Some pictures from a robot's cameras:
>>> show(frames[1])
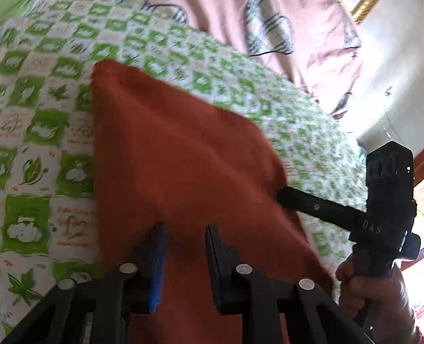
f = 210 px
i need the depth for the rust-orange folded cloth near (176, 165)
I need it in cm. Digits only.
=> 16.4
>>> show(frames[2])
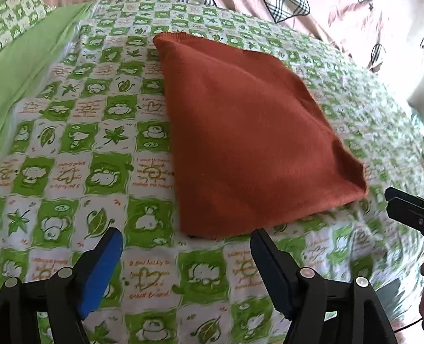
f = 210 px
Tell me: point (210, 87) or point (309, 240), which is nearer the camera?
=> point (309, 240)
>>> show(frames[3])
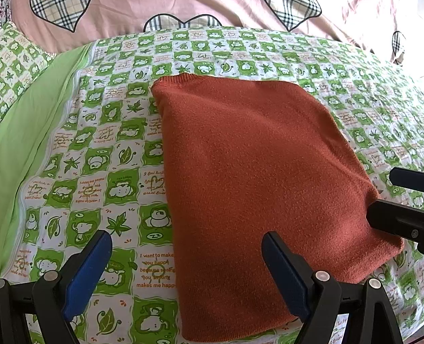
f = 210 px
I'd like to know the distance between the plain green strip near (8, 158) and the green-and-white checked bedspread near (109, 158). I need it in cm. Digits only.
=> 21.5
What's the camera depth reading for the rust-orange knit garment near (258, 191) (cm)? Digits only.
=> 17.4
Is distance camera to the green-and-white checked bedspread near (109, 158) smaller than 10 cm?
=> Nope
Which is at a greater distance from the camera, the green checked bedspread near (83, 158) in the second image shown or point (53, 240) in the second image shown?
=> green checked bedspread near (83, 158) in the second image shown
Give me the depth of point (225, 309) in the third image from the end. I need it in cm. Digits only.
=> 6.6
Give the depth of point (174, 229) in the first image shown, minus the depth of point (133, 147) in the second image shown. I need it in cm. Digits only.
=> -5.9
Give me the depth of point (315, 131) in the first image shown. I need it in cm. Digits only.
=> 51.7
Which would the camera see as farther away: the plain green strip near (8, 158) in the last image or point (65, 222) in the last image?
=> plain green strip near (8, 158) in the last image
